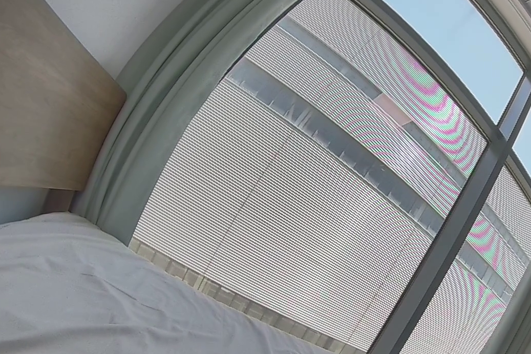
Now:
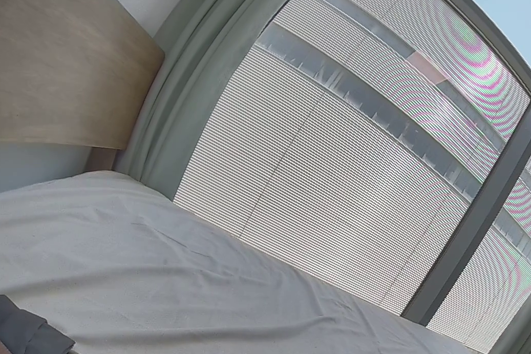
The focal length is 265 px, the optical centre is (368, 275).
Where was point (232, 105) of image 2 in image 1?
[192, 145]
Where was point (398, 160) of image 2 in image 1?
[364, 198]
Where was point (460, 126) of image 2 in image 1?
[423, 165]
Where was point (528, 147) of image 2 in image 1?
[486, 185]
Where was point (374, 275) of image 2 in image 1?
[336, 317]
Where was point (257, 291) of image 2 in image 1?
[208, 345]
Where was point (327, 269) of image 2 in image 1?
[288, 312]
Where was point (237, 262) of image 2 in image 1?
[190, 311]
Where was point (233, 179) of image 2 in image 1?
[191, 220]
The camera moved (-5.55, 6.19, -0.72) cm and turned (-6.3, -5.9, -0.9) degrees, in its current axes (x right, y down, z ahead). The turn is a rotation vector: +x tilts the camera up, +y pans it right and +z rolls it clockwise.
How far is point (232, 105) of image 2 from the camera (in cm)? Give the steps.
Same point in image 1: (192, 145)
Lens distortion: too large to triangulate
Depth ~ 89.6 cm
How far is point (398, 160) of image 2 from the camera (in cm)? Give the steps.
Same point in image 1: (364, 198)
Lens distortion: too large to triangulate
Depth ~ 124.1 cm
